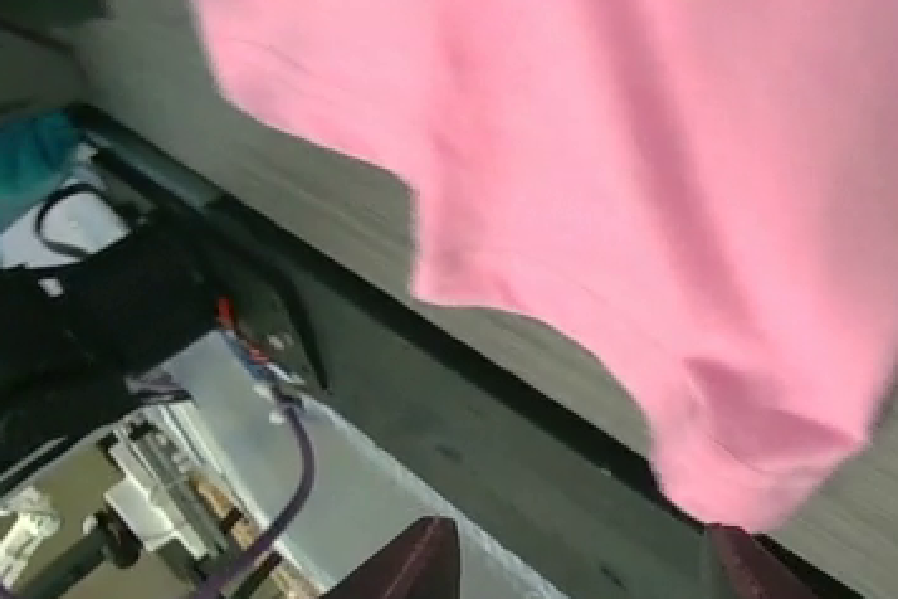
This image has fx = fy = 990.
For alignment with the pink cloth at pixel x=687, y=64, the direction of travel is right.
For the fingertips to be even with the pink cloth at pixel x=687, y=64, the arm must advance 7.5 cm.
